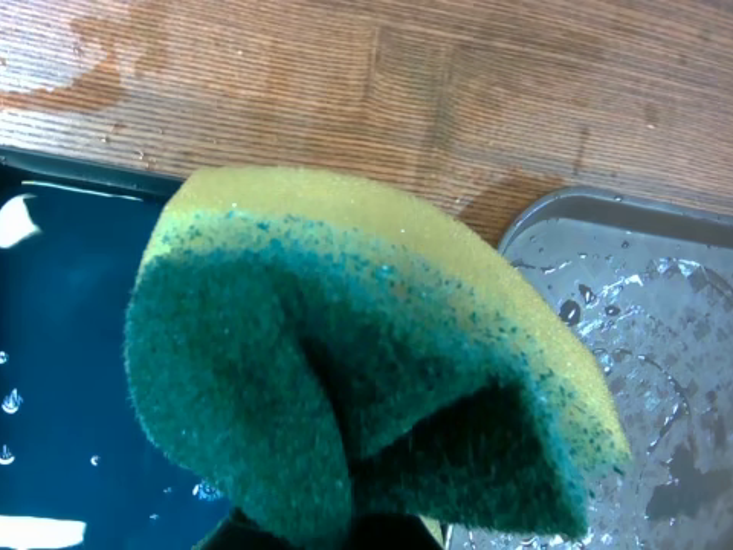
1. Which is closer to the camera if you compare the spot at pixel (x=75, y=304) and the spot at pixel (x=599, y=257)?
The spot at pixel (x=75, y=304).
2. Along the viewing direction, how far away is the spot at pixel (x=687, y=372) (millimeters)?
293mm.
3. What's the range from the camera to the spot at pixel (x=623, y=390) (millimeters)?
279mm.
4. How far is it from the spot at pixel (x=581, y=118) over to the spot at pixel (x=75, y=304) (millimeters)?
251mm.
